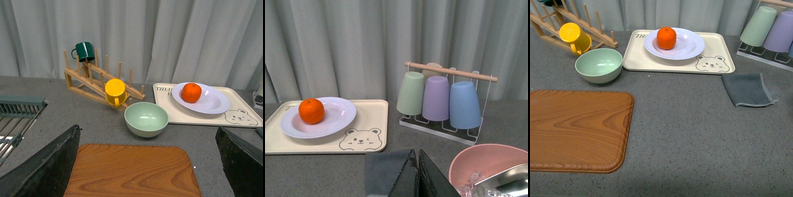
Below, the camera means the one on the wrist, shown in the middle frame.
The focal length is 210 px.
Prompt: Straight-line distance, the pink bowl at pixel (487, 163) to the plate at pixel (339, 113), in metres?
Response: 0.481 m.

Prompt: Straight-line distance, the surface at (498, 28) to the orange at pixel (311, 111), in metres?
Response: 0.663 m.

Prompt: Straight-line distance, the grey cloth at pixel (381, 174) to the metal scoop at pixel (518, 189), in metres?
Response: 0.268 m.

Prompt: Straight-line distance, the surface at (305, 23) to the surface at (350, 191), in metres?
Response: 0.502 m.

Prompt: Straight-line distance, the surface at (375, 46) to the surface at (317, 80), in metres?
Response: 0.239 m.

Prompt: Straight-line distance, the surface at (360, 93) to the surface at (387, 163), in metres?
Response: 0.344 m.

